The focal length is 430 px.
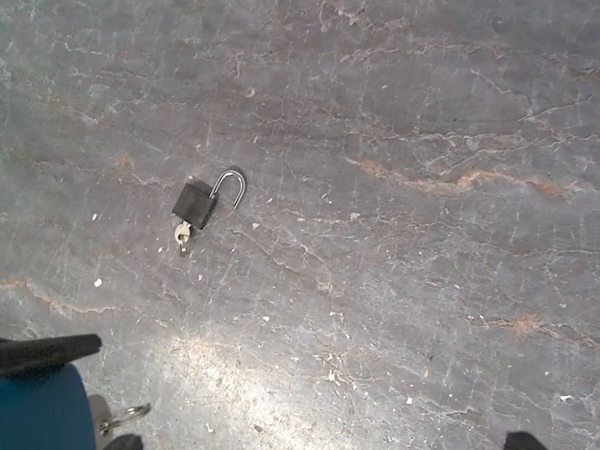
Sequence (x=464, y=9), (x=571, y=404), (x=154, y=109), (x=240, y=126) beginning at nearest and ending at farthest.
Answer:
(x=571, y=404), (x=464, y=9), (x=240, y=126), (x=154, y=109)

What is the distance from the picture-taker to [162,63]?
0.42 m

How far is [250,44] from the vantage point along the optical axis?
401 mm

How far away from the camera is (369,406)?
1.148ft

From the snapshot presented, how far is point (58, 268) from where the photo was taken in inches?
17.41

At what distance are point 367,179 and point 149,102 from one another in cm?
22.4

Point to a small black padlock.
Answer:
(194, 204)

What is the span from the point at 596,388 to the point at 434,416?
0.386 ft

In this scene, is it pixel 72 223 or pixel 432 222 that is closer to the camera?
pixel 432 222

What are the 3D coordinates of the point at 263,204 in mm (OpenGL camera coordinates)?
(-31, 17, -387)

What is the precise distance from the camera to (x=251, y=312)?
0.38 meters

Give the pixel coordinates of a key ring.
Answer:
[130,414]

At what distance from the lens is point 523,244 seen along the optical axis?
0.33 metres

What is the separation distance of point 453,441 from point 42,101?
1.609ft

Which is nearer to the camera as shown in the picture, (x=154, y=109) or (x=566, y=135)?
(x=566, y=135)

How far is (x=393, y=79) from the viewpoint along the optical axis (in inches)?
14.22

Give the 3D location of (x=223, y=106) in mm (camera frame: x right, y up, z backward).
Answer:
(-69, 103, -404)

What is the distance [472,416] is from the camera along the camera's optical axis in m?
0.33

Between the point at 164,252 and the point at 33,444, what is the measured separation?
1.047 feet
